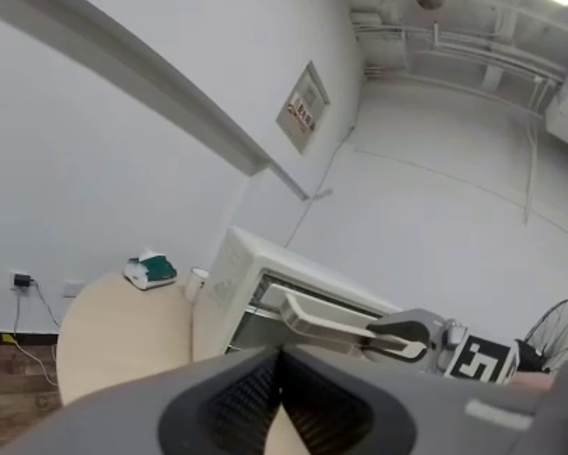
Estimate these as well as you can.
Please report the distance between the lens and the oven at (239, 275). Use m.

0.301m

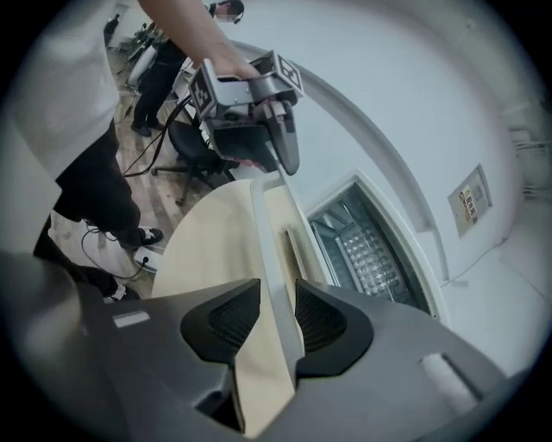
Please report the distance between the lens and the surface at (256, 255). Use m.

0.276m

